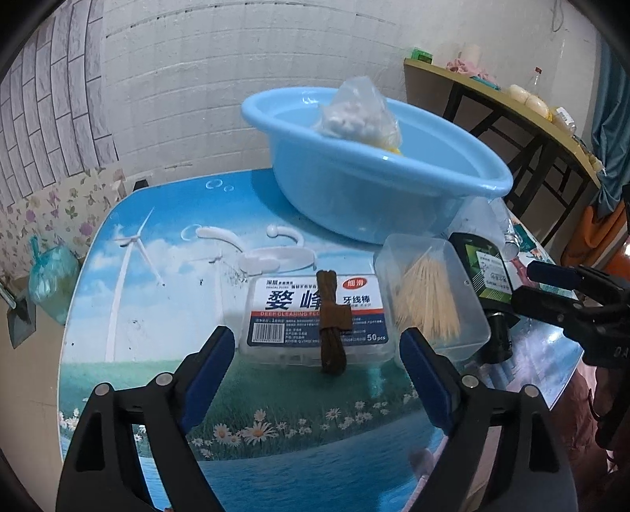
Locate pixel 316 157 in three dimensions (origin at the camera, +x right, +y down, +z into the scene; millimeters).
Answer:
(1, -58, 136)

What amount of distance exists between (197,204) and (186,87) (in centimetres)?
50.6

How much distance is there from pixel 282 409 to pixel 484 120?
912 millimetres

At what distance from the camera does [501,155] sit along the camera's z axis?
561mm

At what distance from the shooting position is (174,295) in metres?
0.150

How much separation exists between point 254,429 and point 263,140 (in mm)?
720

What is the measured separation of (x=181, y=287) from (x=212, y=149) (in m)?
0.614

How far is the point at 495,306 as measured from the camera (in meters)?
0.141

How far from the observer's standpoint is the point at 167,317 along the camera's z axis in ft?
0.451

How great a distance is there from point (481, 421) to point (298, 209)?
19.1 cm

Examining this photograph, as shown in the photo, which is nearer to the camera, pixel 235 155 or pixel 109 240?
pixel 109 240

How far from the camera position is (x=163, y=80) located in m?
0.412

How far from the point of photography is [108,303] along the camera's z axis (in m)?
0.134

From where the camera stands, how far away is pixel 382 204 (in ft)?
0.495

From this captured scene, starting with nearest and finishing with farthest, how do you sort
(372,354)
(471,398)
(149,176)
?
(471,398), (372,354), (149,176)

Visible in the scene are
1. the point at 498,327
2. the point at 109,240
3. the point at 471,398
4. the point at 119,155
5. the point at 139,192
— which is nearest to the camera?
the point at 471,398

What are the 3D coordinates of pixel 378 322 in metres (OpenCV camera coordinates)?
(0.032, 0.033, 0.117)

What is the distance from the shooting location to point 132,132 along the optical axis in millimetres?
474

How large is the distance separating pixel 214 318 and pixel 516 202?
0.725 m

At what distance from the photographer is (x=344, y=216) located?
176 millimetres

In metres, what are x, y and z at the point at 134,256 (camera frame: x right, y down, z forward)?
(-0.156, -0.001, 0.168)

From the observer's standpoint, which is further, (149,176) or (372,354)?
(149,176)

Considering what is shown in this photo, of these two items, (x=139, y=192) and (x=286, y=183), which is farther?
(x=139, y=192)
